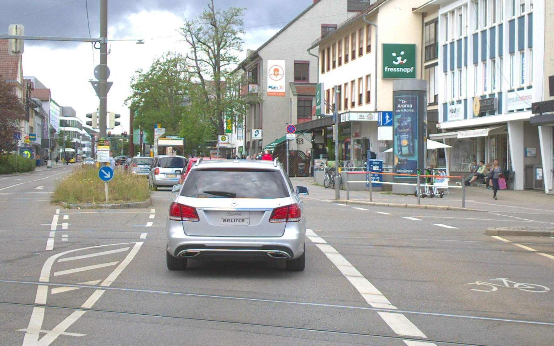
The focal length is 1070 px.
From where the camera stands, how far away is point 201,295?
485 inches

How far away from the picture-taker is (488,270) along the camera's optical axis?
49.2ft

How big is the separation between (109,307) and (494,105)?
41.9 metres

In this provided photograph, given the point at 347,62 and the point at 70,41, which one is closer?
the point at 70,41

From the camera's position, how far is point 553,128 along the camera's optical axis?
45.2 meters

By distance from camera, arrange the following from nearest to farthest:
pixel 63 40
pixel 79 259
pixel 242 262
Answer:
1. pixel 242 262
2. pixel 79 259
3. pixel 63 40

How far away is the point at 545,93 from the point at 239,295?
35.1m

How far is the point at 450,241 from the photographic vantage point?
1964cm

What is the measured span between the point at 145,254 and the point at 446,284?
5.26 metres

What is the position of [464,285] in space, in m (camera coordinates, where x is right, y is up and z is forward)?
(2.34, -1.39, 13.45)

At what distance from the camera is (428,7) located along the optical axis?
6206cm

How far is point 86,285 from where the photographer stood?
13.1m

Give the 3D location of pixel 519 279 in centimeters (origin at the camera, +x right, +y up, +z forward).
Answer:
(314, -137, 1396)

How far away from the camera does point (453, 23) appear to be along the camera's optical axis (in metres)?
58.7

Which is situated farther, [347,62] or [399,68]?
[347,62]

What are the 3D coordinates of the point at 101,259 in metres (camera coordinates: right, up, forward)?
(-2.64, -1.29, 16.10)

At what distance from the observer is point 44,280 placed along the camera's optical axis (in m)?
13.6

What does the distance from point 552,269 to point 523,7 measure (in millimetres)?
35256

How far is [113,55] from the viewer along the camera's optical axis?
3760 cm

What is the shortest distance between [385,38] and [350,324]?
2085 inches

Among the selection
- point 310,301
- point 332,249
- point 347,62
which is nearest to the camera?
point 310,301

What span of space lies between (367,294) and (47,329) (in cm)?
417
